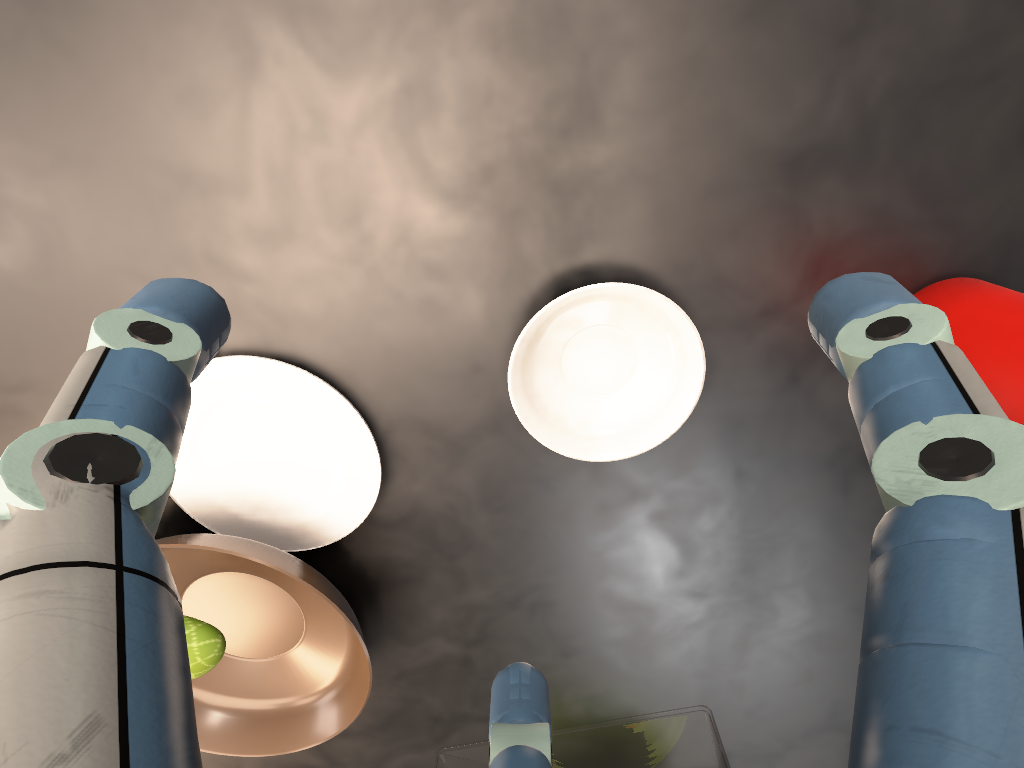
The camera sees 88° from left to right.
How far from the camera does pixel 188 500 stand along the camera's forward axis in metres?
0.431

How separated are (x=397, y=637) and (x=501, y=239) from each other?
0.388 meters

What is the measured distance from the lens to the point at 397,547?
46.0 centimetres

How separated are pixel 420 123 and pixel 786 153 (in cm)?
22.3

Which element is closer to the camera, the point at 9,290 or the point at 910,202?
the point at 910,202

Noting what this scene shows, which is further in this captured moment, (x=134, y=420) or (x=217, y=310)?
(x=217, y=310)

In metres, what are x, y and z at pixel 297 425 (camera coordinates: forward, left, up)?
(0.403, 0.163, -0.032)

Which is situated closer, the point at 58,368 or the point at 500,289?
the point at 500,289

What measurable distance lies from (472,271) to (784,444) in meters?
0.273

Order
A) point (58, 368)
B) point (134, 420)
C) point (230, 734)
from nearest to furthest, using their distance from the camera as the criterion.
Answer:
point (134, 420), point (58, 368), point (230, 734)

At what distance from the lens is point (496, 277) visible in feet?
1.173

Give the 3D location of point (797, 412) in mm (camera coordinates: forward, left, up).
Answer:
(399, -215, -21)

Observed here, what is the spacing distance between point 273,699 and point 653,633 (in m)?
0.376

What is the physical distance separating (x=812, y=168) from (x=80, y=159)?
1.485 feet

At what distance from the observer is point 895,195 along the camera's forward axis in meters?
0.333

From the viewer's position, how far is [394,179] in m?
0.332

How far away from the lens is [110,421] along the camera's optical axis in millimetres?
72

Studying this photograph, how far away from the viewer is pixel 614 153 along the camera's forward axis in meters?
0.324

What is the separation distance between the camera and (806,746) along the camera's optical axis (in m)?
0.574

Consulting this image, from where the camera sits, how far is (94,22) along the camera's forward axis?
29.8 cm

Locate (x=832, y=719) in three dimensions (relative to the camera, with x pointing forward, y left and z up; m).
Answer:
(0.554, -0.335, -0.351)

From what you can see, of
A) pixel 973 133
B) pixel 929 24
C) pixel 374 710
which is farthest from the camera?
pixel 374 710

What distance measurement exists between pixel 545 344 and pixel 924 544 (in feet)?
1.022
